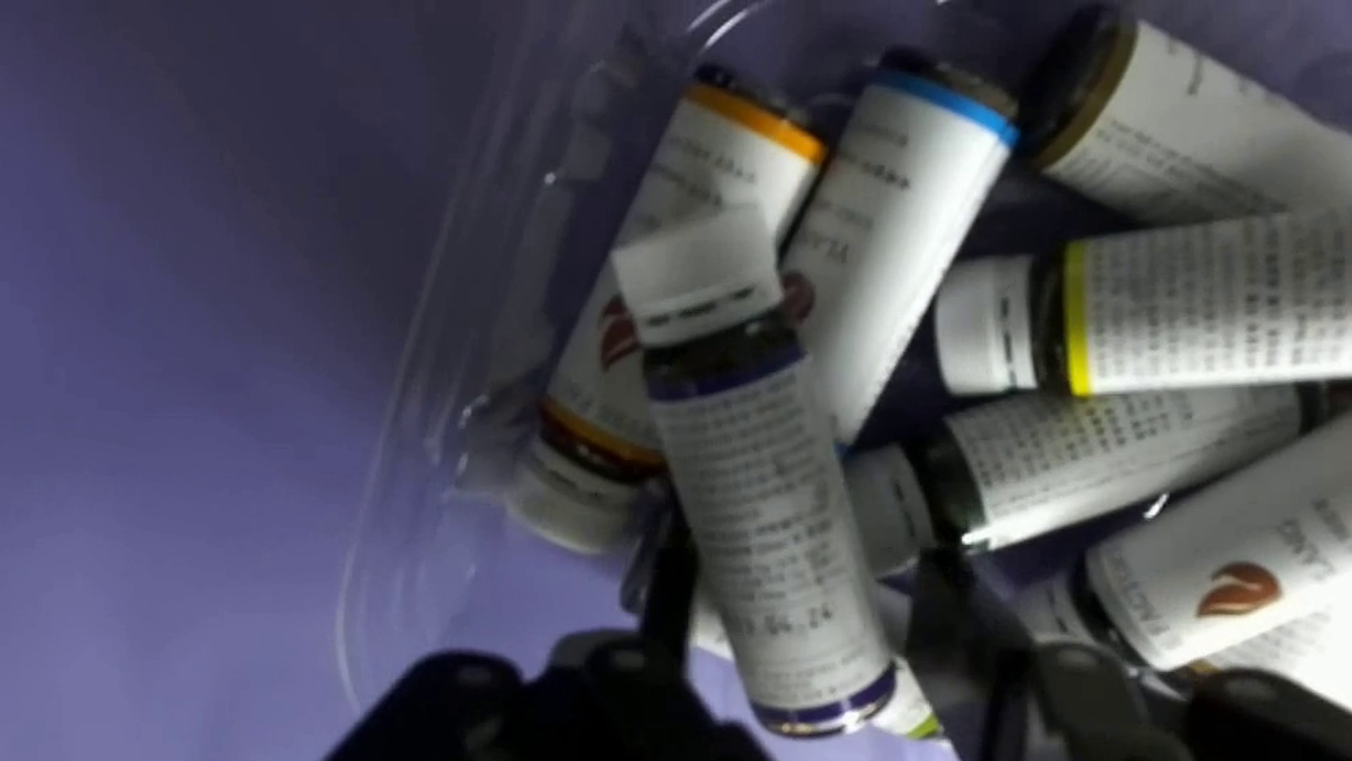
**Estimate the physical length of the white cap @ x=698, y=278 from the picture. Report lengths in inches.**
0.8 in

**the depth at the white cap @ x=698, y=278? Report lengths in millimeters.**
133 mm

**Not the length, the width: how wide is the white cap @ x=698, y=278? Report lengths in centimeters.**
1.5 cm

